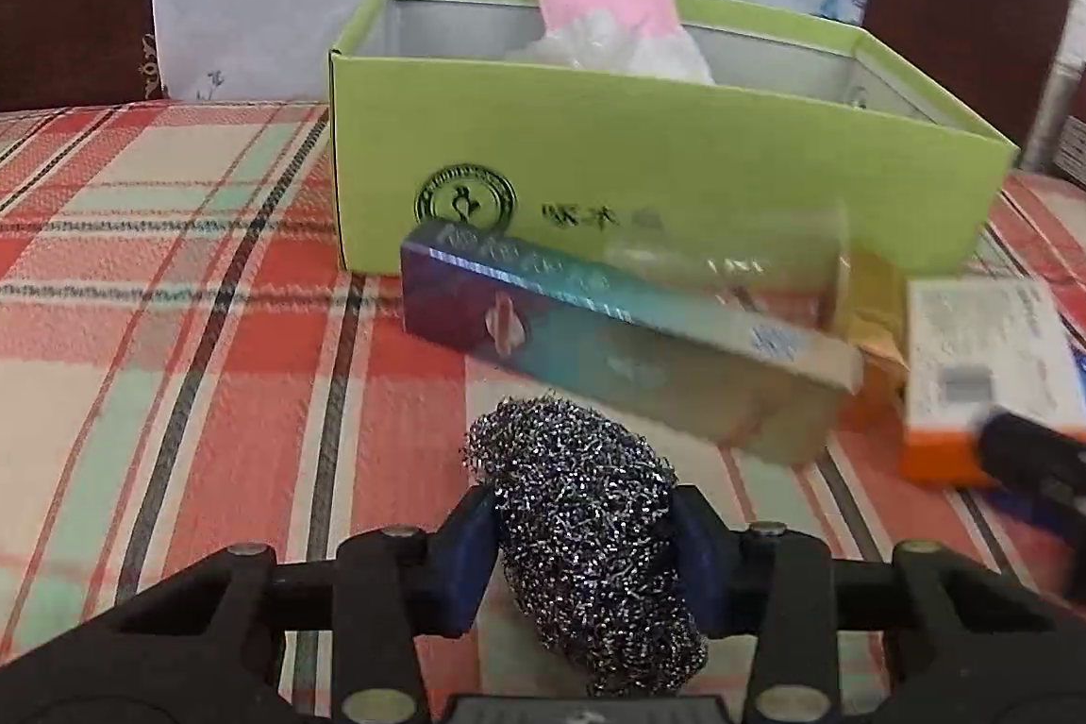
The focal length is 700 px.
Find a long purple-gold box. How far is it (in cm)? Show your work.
Pixel: (707, 367)
Edges: (401, 271), (837, 409)
Apparent size = √((837 − 401)² + (409 − 271)²) = 457 px
Physical size ≈ 14.2 cm
Depth = focal length × physical size / apparent size = 700 × 14.2 / 457 = 21.8 cm
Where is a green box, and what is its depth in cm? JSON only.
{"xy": [811, 116], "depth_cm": 23.6}
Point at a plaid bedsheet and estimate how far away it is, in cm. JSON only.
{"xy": [114, 359], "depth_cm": 20.3}
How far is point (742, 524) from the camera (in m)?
0.192
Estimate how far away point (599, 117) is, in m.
0.228
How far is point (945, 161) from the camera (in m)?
0.256
